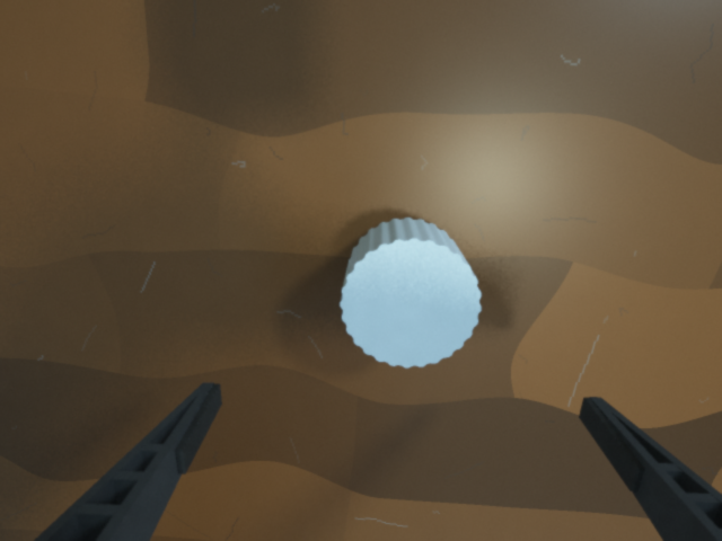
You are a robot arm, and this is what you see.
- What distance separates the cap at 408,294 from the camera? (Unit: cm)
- Approximately 11.6 cm.
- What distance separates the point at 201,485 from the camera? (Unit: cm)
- Approximately 17.6 cm.
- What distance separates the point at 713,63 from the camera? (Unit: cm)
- Approximately 11.9 cm.
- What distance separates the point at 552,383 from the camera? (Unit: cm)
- Approximately 15.4 cm.
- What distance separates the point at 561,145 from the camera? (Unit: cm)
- Approximately 12.7 cm.
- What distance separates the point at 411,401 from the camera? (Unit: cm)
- Approximately 15.9 cm.
